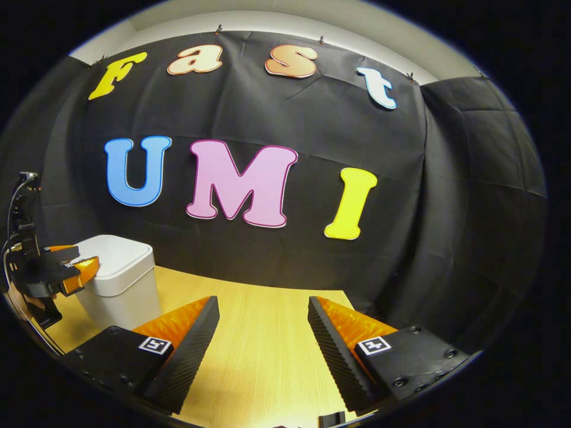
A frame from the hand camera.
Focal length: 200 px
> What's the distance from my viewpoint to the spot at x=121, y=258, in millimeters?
276 mm.
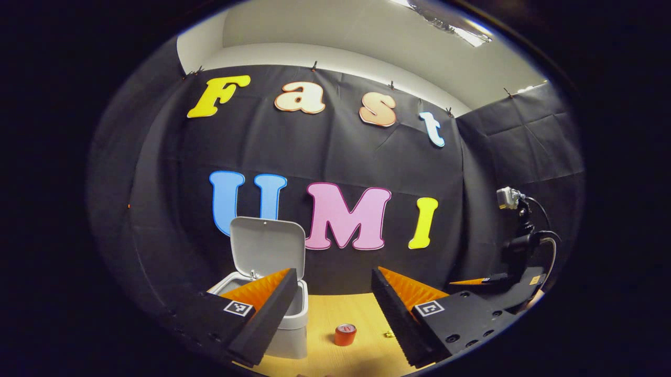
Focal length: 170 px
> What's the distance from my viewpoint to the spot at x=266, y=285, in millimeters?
102 mm.
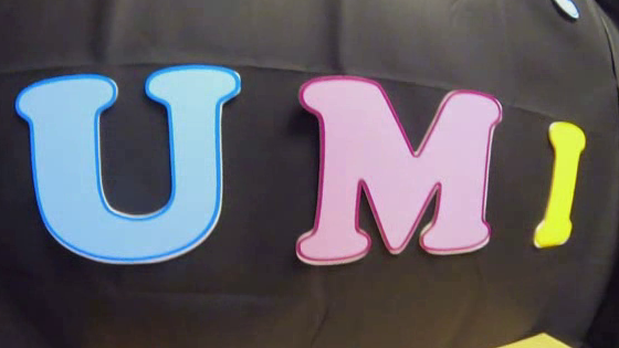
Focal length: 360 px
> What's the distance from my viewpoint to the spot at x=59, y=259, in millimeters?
434 mm.
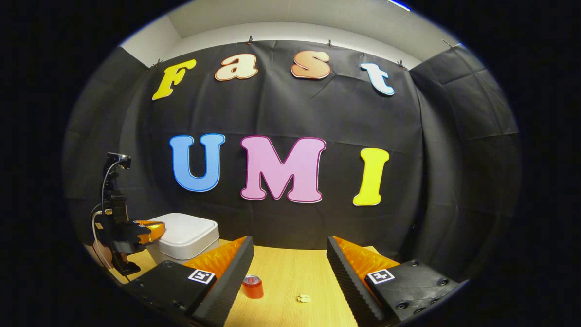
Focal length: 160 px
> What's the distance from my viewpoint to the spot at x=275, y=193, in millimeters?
656 mm.
